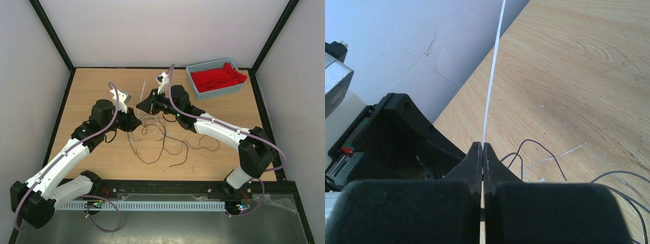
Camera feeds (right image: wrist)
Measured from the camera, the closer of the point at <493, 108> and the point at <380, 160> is the point at <380, 160>.
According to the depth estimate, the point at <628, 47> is 13.7 in from the camera.
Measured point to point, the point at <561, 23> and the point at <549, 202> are 20.8 in apart.
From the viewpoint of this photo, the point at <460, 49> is 25.0 in away.
